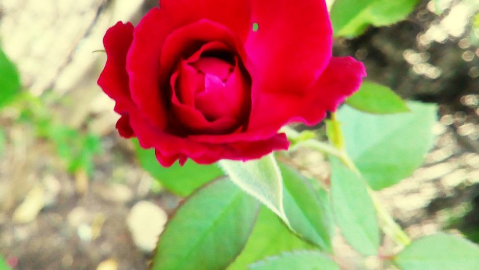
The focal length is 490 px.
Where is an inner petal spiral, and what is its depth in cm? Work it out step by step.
Position in the image: (210, 94)
Endpoints: (210, 132), (211, 53)
Size in the image = sqrt((211 - 210)^2 + (132 - 53)^2) = 79 px
Physical size ≈ 2.2 cm
Depth = focal length * physical size / size in the image = 490 * 2.2 / 79 = 13.6 cm
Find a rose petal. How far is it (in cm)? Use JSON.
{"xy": [279, 24], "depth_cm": 14.2}
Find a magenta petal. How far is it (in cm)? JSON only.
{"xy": [178, 14], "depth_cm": 13.6}
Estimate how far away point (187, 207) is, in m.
0.192
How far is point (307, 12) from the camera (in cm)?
13.4
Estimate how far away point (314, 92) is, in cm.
13.1
